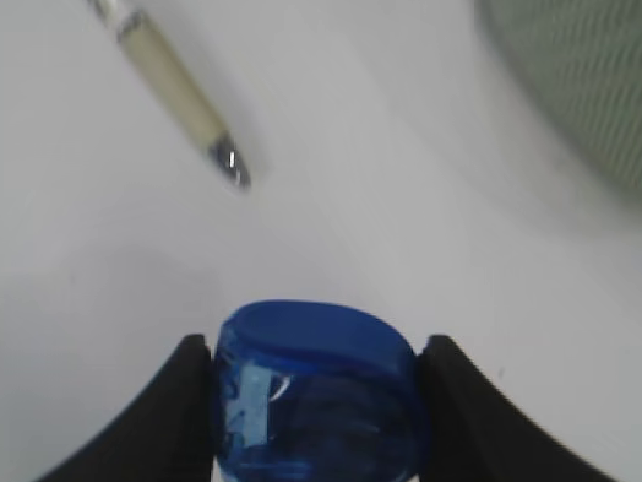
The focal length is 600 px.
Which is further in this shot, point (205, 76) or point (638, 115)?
point (205, 76)

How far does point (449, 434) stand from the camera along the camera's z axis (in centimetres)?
9.0

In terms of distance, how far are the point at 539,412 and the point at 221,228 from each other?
0.438 ft

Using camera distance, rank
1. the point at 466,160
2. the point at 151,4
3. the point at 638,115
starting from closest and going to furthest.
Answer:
the point at 638,115
the point at 151,4
the point at 466,160

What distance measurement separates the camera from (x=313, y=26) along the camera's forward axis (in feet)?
0.64

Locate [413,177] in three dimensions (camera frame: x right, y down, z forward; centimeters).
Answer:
(3.2, -2.2, 20.8)

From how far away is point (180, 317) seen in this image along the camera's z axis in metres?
0.19

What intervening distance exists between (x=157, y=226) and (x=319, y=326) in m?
0.10

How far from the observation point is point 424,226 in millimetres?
210

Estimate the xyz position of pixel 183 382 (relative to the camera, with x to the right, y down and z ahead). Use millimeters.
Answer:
(-22, 22, 96)

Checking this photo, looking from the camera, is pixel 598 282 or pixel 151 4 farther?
pixel 598 282

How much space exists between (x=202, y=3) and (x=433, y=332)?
0.439 ft

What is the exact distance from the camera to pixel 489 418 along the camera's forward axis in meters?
0.09

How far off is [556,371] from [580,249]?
0.04 metres

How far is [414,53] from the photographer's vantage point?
0.20 metres

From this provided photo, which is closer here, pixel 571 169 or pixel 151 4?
pixel 151 4

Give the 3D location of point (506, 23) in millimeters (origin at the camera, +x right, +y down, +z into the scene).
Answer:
(59, -68, 189)

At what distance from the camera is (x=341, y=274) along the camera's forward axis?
0.20 meters

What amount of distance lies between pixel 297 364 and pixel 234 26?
128 millimetres

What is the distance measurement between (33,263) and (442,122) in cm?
14.0

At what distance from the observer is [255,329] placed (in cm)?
10.5

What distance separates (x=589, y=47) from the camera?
158 mm

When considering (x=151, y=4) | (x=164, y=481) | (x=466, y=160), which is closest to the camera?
(x=164, y=481)
